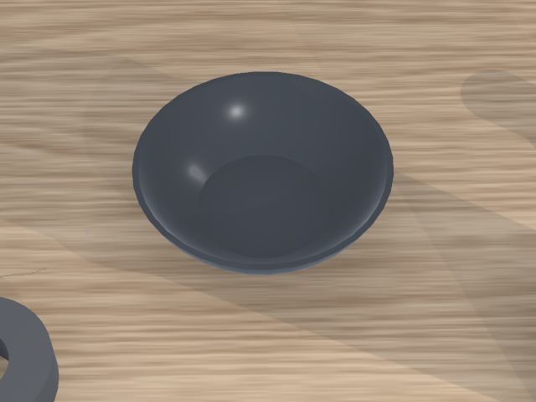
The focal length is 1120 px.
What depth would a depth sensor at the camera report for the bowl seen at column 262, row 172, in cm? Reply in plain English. From the lens, the bowl seen at column 262, row 172 is about 55.7 centimeters away.
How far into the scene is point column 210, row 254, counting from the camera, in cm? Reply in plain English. Looking through the camera, point column 210, row 254 is about 51.5 centimeters away.
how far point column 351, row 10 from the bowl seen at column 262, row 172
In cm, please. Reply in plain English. The bowl seen at column 262, row 172 lies at a distance from point column 351, row 10 of about 13.5 centimeters.
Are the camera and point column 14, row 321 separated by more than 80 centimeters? no
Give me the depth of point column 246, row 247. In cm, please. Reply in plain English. The estimated depth of point column 246, row 247 from the camera is 52.8 centimeters.
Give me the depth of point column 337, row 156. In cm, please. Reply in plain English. Point column 337, row 156 has a depth from the camera of 55.2 centimeters.
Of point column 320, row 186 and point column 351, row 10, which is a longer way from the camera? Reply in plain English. Of point column 320, row 186 and point column 351, row 10, the camera is farther from point column 351, row 10.
